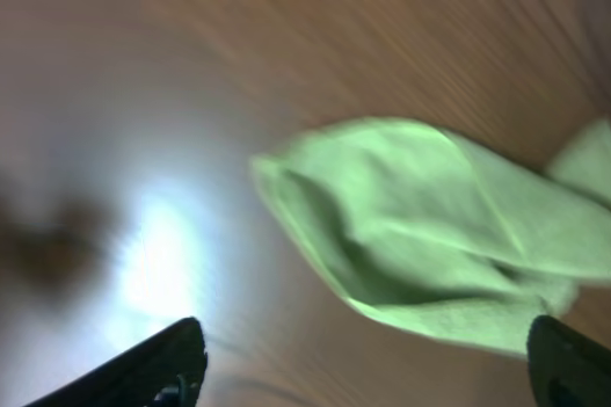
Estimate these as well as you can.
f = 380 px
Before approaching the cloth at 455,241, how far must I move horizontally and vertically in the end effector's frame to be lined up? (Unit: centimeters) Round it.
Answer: 8 centimeters right / 9 centimeters down
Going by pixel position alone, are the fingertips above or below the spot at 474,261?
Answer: below
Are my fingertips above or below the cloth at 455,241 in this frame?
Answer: below
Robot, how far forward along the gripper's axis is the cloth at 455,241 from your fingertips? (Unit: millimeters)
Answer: 216 millimeters
